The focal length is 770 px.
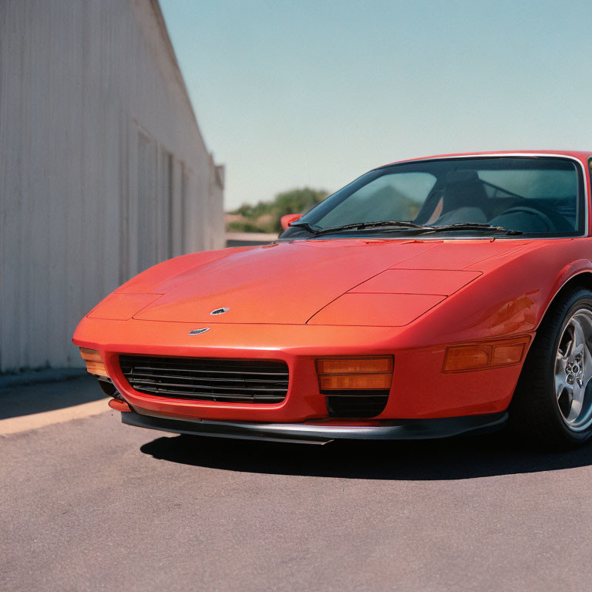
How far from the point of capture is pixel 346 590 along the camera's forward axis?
189 cm

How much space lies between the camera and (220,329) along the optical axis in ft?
9.26

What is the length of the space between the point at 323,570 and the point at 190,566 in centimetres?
35

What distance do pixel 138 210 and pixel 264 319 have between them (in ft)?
20.3

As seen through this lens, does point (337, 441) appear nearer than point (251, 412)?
No

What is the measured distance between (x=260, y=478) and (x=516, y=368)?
1.03m

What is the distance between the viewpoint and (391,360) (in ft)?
8.60

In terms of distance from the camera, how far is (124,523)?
243cm

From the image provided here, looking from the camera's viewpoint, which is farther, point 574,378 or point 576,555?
point 574,378

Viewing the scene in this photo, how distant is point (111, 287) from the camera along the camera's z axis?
7.03 meters

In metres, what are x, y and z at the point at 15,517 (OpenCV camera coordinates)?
(-0.91, 0.72, 2.52)

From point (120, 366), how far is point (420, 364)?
120 centimetres

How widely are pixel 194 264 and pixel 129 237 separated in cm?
439

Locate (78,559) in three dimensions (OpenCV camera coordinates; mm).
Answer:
(-601, 727, 2137)

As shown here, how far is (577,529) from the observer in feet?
7.53

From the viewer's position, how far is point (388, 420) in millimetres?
2717

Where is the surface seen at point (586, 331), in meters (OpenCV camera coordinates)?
(1.28, 0.15, 3.40)

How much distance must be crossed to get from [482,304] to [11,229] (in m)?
3.85

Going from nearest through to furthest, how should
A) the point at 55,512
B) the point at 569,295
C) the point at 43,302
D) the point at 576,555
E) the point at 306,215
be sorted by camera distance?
the point at 576,555
the point at 55,512
the point at 569,295
the point at 306,215
the point at 43,302

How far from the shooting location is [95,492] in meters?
2.76

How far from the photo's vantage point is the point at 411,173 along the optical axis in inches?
176

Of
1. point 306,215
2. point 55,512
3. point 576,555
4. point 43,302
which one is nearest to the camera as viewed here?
point 576,555

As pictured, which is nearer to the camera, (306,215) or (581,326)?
(581,326)
